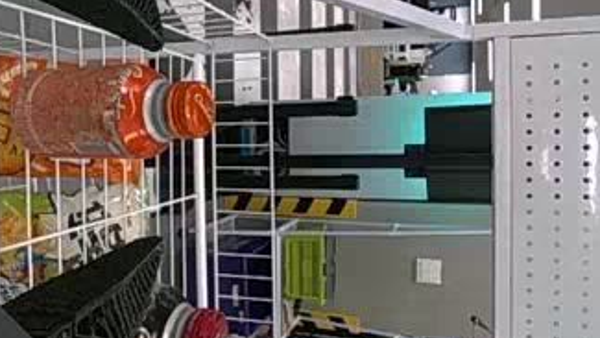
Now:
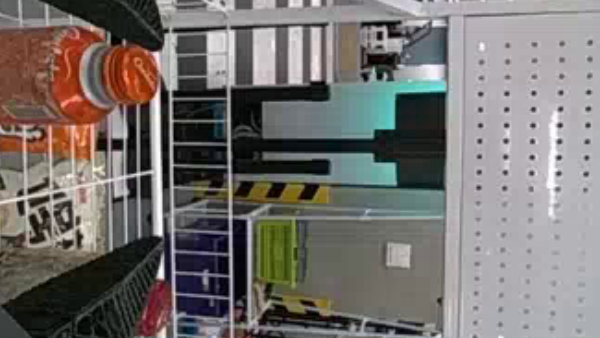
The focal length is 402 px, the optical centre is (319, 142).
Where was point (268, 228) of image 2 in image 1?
[297, 243]
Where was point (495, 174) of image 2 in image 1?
[546, 197]
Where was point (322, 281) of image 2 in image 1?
[350, 297]
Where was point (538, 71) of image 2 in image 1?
[589, 92]
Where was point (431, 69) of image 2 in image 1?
[455, 79]
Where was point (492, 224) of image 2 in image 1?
[544, 245]
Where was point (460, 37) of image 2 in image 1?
[505, 59]
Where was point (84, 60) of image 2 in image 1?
[147, 97]
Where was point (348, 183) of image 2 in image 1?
[377, 198]
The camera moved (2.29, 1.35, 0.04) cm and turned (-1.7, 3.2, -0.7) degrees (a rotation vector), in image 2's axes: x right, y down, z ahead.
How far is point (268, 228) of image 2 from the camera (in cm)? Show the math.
In image 1: (297, 243)
Lens distortion: small
Corrected for the turn = (297, 243) rotated by (1.7, -3.2, 0.7) degrees = (273, 230)
Parallax in x = 273 - 268 = 5 px, too small to triangulate
Depth ≈ 192.2 cm
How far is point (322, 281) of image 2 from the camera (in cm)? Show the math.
In image 1: (350, 297)
Lens distortion: small
Corrected for the turn = (350, 297) rotated by (1.7, -3.2, 0.7) degrees = (325, 283)
Parallax in x = 325 - 322 = 3 px, too small to triangulate
Depth ≈ 217.3 cm
